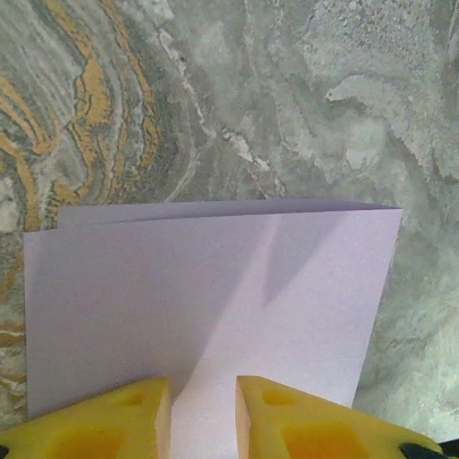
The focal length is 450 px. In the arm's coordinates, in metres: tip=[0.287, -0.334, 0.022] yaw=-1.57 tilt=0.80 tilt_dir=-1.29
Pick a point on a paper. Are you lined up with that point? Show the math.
Paper: at (200, 294)
Going straight down, the gripper lands at: (180, 389)
Offset right in the image ≈ 0.005 m
Offset up in the image ≈ 0.021 m
Image right, in the arm's axes = (cos(yaw), sin(yaw)) = (cos(-1.57), sin(-1.57)) = (0.001, -1.000)
Image up, in the arm's axes = (-sin(yaw), cos(yaw)) = (1.000, 0.001)
Move = offset right × image right + offset up × image up = 0.005 × (0.001, -1.000) + 0.021 × (1.000, 0.001) = (0.021, -0.005) m
Target = tip + move = (0.287, -0.334) + (0.021, -0.005) = (0.308, -0.339) m
Distance to move = √(0.021² + (-0.005)²) = 0.022 m
Lined up (within 0.02 m)? 0.022 ≥ 0.02, so no
